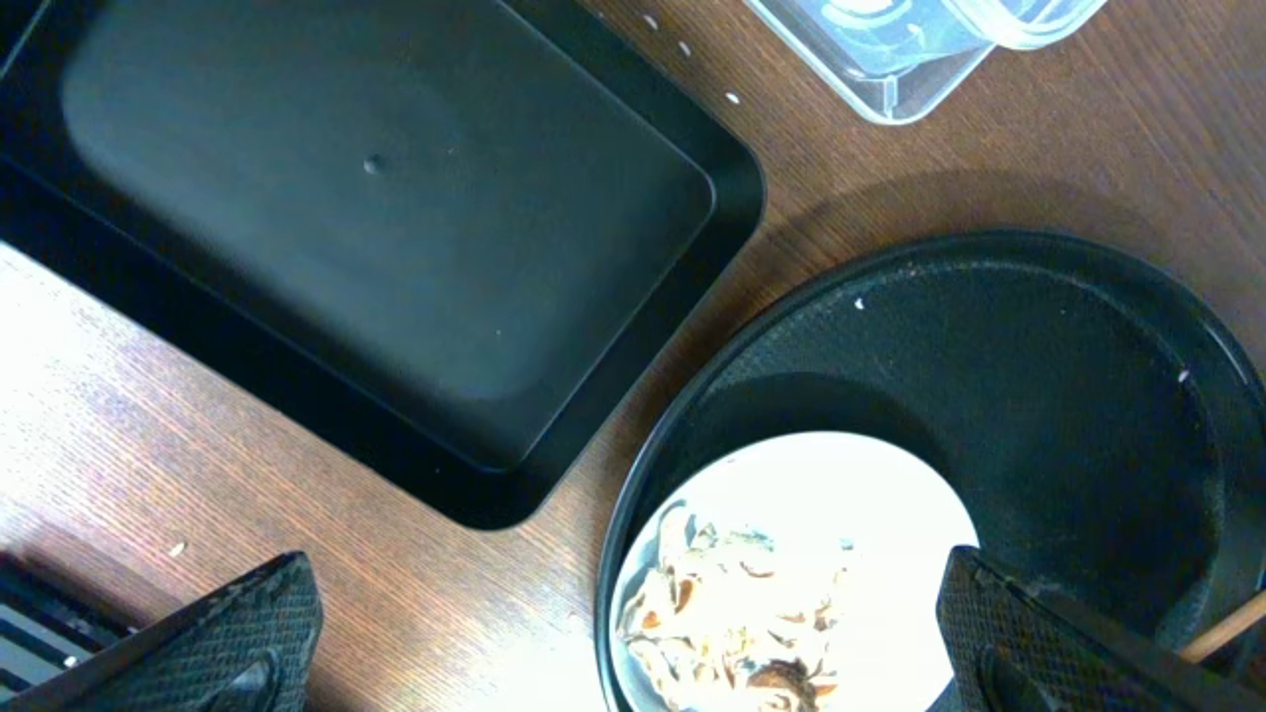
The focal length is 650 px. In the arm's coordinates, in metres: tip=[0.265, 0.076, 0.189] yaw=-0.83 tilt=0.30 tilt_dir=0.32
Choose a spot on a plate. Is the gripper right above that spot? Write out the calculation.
Plate: pixel (871, 497)
Spot straight below the gripper: (580, 350)
Gap right in the picture ≈ 0.142 m
Gap up in the picture ≈ -0.074 m
Picture right, in the arm's axes = (cos(yaw), sin(yaw)) = (cos(-0.83), sin(-0.83)) = (0.675, -0.738)
Picture up, in the arm's axes = (-sin(yaw), cos(yaw)) = (0.738, 0.675)
Move = gap right × picture right + gap up × picture up = 0.142 × (0.675, -0.738) + (-0.074) × (0.738, 0.675) = (0.041, -0.155) m
New position = tip + move = (0.265, 0.076) + (0.041, -0.155) = (0.306, -0.079) m
Length of the move = √(0.041² + (-0.155)²) = 0.160 m
Lined up (within 0.02 m)? 0.160 ≥ 0.02, so no
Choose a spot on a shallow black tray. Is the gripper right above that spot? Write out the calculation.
Shallow black tray: pixel (378, 220)
Spot straight below the gripper: (580, 350)
Gap right in the picture ≈ -0.083 m
Gap up in the picture ≈ 0.057 m
Picture right, in the arm's axes = (cos(yaw), sin(yaw)) = (cos(-0.83), sin(-0.83)) = (0.675, -0.738)
Picture up, in the arm's axes = (-sin(yaw), cos(yaw)) = (0.738, 0.675)
Move = gap right × picture right + gap up × picture up = -0.083 × (0.675, -0.738) + 0.057 × (0.738, 0.675) = (-0.014, 0.100) m
New position = tip + move = (0.265, 0.076) + (-0.014, 0.100) = (0.251, 0.176) m
Length of the move = √((-0.014)² + 0.100²) = 0.101 m
Lined up (within 0.02 m)? 0.101 ≥ 0.02, so no
